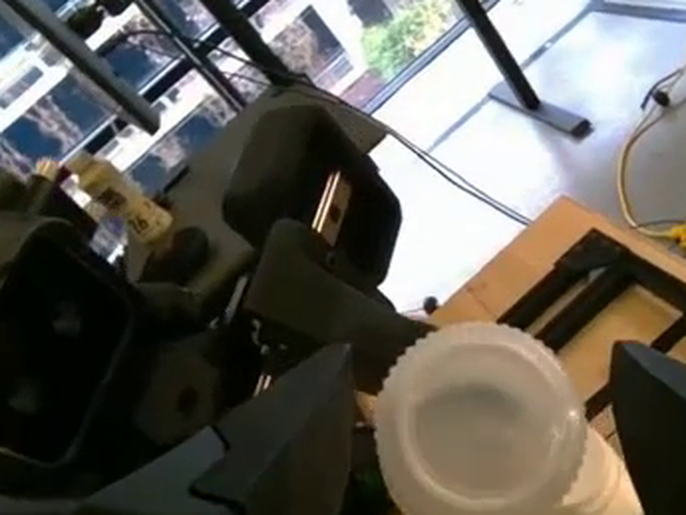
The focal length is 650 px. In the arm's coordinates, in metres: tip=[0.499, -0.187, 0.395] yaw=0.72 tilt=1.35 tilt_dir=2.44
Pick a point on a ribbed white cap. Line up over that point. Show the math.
Ribbed white cap: pixel (476, 434)
Where the gripper would land: (493, 367)
Error right in the image ≈ -0.003 m
Error up in the image ≈ -0.013 m
Image right, in the arm's axes = (cos(yaw), sin(yaw)) = (cos(0.72), sin(0.72)) = (0.752, 0.659)
Image up, in the arm's axes = (-sin(yaw), cos(yaw)) = (-0.659, 0.752)
Move = error right * image right + error up * image up = -0.003 * (0.752, 0.659) + (-0.013) * (-0.659, 0.752) = (0.006, -0.012) m
Goal = tip + move = (0.499, -0.187) + (0.006, -0.012) = (0.505, -0.199) m
Length of the move = sqrt(0.006^2 + (-0.012)^2) = 0.013 m
Lined up already (within 0.02 m)? 0.013 < 0.02, so yes
